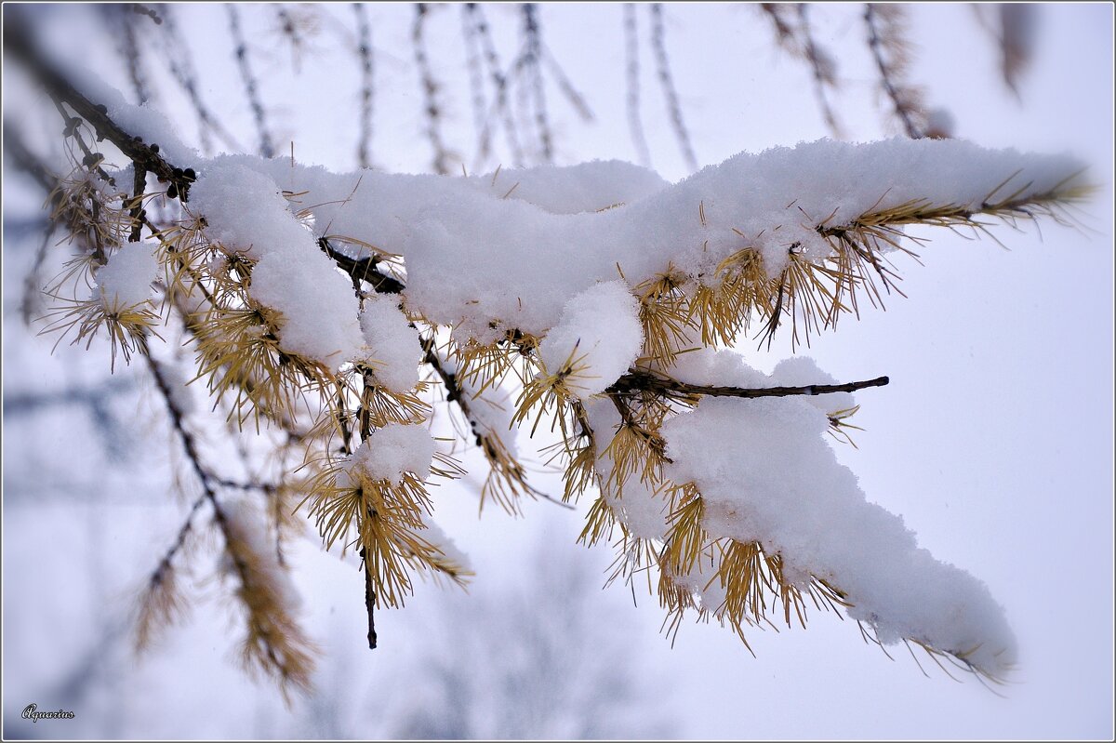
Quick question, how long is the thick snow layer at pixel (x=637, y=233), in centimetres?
roughly 31.7 centimetres

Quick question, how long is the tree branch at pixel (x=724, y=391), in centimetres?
roughly 10.4 centimetres

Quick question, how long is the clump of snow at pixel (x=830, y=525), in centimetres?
roughly 13.4 centimetres

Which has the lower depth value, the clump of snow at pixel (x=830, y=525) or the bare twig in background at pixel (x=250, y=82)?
the clump of snow

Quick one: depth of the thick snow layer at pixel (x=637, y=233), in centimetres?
roughly 25.0 centimetres

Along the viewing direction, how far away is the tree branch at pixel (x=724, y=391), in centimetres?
roughly 24.1 centimetres

